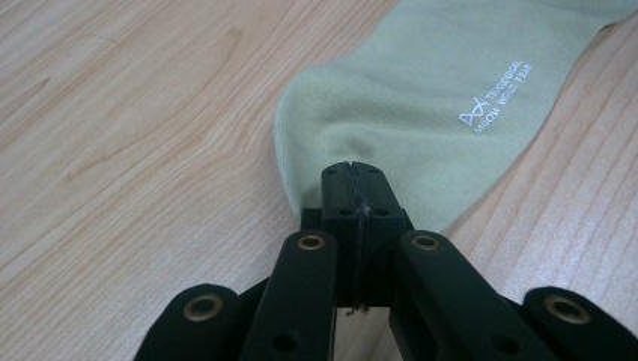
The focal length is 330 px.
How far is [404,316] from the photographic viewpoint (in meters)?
0.072

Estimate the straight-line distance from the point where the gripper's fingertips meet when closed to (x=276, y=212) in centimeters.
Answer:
2.5

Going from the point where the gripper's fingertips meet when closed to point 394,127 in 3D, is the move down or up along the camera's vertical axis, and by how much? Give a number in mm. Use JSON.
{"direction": "up", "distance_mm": 25}

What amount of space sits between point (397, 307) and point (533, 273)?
0.052 m

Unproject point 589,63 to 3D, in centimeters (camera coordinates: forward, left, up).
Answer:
(12.8, -10.7, 4.6)

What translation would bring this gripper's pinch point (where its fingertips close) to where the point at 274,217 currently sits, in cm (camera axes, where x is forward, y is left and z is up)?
(0.1, 2.5, -0.5)

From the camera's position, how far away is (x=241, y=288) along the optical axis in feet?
0.350

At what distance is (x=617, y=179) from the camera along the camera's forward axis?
0.108m

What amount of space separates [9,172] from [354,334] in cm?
15.7

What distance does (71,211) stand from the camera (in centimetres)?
12.6

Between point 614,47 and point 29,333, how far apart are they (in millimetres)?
240

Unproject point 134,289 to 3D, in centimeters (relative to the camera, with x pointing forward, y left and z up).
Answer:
(11.0, 6.3, -3.7)

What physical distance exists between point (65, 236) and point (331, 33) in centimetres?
13.8

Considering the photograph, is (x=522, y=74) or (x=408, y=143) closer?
(x=408, y=143)

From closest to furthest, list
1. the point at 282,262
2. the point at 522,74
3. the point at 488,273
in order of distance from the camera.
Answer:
the point at 282,262 < the point at 488,273 < the point at 522,74

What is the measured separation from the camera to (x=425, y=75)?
0.118 m

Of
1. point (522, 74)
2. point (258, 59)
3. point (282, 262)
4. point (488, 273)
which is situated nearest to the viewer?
point (282, 262)

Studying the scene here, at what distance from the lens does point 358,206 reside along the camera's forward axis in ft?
0.261

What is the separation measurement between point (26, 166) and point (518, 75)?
0.679 ft

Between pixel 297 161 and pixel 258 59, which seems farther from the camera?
pixel 258 59

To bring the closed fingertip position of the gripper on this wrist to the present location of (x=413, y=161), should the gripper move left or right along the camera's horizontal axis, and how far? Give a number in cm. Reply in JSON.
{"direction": "right", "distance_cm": 1.9}

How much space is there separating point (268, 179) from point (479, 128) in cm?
7.4

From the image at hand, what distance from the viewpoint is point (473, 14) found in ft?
0.447

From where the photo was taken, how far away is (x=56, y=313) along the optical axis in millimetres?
110

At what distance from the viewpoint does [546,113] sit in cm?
12.0

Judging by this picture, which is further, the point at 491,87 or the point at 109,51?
the point at 109,51

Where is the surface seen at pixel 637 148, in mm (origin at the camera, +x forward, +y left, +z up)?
(111, -109, 11)
